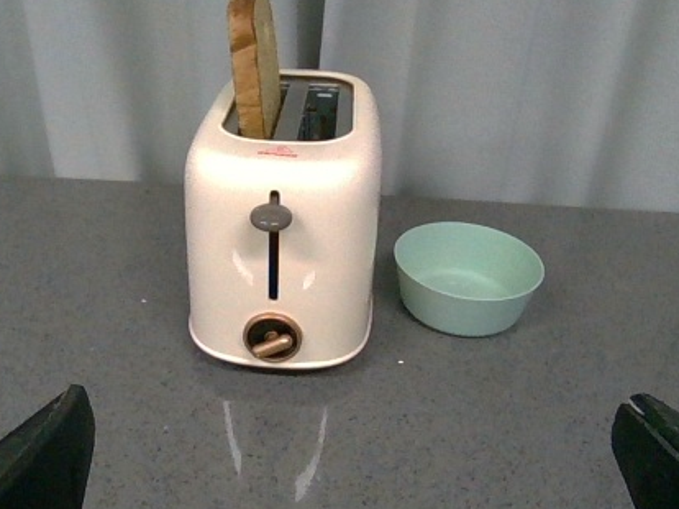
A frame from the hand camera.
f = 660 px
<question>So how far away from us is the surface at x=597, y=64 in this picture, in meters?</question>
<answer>about 0.681 meters</answer>
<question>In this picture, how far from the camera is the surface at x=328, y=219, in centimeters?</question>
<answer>about 40.1 centimeters</answer>
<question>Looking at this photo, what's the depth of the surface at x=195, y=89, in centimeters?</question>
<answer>about 68.4 centimeters</answer>
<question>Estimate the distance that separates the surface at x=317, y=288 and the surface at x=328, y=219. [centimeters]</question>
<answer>about 4.8 centimeters</answer>
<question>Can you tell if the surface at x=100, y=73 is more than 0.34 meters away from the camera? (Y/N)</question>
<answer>Y</answer>
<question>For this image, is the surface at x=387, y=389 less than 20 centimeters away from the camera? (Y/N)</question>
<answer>N</answer>
